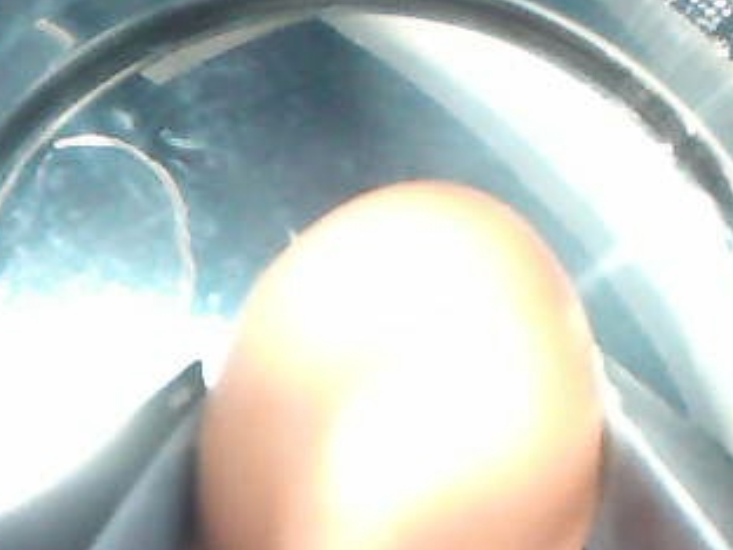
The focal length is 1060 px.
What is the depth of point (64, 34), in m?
0.170
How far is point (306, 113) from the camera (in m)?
0.185
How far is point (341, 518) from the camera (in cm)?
9.8
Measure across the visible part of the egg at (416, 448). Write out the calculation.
True span: about 4.2 cm
Edges: (200, 459), (601, 440)
Apparent span = sqrt((601 - 200)^2 + (459 - 440)^2) = 401 px
